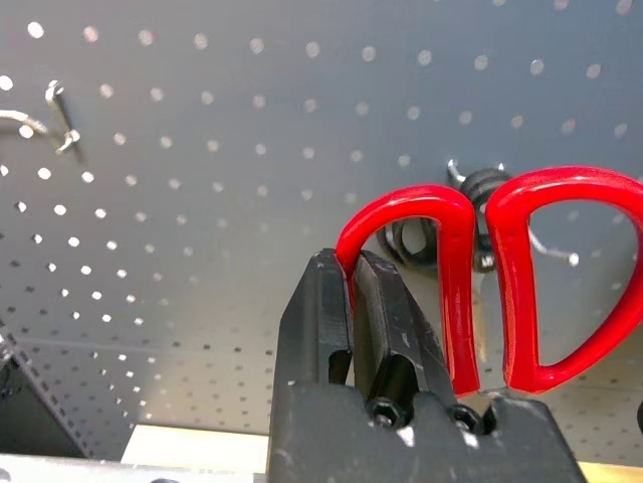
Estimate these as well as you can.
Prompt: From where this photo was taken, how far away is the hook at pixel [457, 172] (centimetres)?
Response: 20.1

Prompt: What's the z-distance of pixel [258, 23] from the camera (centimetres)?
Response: 16.6

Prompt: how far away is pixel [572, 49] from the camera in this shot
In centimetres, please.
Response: 16.5

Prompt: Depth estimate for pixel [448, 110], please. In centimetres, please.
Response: 18.4

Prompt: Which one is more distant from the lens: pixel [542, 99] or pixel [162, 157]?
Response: pixel [162, 157]

